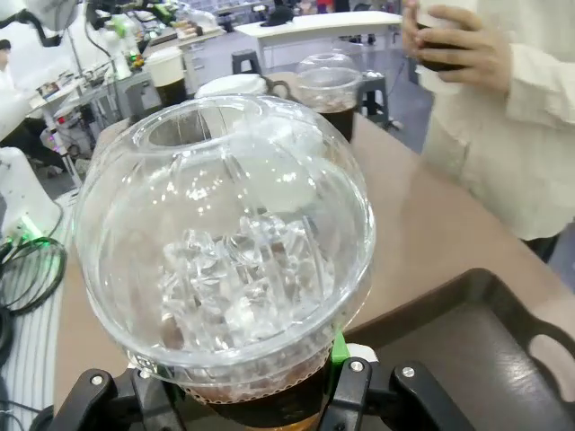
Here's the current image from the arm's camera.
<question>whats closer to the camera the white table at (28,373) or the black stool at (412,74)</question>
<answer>the white table</answer>
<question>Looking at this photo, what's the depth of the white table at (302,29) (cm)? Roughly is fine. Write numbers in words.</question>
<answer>one hundred seventy-three centimetres</answer>
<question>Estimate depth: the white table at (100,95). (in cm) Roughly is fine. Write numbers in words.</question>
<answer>one hundred ninety-six centimetres</answer>
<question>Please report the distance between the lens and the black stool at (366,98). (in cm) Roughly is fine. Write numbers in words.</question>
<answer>two hundred thirty centimetres</answer>
